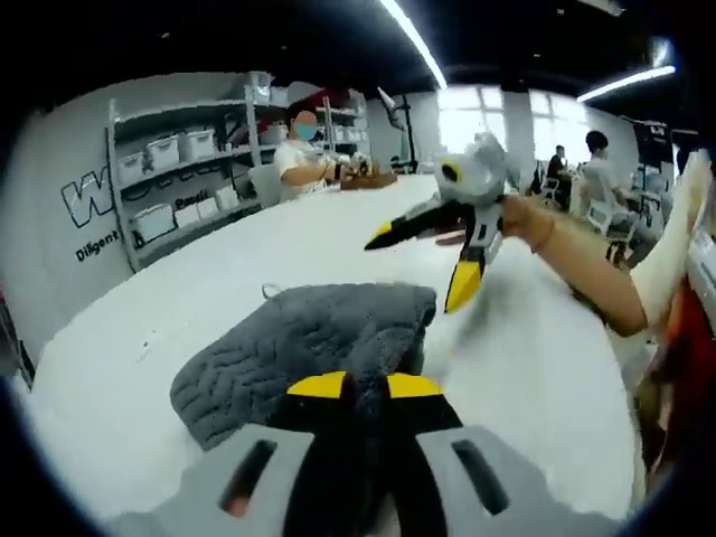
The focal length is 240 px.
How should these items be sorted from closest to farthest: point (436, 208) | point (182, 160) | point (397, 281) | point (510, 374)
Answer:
point (510, 374) → point (436, 208) → point (397, 281) → point (182, 160)

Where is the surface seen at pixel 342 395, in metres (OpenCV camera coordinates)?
(-0.008, 0.053, 0.089)

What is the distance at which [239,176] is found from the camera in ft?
8.408

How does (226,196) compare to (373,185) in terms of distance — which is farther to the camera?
(226,196)

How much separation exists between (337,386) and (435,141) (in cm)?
609.0

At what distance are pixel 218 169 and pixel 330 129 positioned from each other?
1774 mm

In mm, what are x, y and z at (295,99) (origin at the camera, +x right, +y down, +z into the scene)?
(-1180, -3007, 3293)

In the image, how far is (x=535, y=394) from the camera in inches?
5.39

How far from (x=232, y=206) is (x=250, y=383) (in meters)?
2.614

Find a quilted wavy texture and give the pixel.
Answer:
(308, 352)

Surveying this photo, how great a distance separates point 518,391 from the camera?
146mm

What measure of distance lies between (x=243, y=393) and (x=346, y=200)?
0.946m

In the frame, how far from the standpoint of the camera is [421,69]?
135.78 inches

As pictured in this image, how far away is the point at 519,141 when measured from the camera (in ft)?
13.124

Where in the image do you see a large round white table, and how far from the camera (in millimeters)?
(526,369), 162 millimeters

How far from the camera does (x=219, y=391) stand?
0.372 feet

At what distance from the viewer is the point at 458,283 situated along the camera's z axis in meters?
0.199

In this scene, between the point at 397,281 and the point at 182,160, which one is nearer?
the point at 397,281

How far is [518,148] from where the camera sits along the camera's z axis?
4.092 metres
